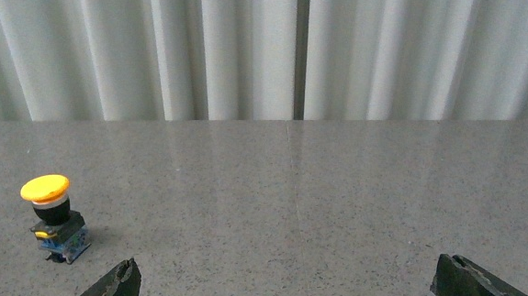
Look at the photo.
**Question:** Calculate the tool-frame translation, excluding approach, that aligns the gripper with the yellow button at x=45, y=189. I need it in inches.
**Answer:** The gripper should go 7.1 in to the left and 3.5 in down.

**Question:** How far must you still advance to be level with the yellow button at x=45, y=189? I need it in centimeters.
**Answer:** Approximately 19.2 cm.

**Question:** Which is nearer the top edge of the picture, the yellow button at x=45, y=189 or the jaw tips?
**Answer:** The yellow button at x=45, y=189 is nearer the top of the picture than the jaw tips.

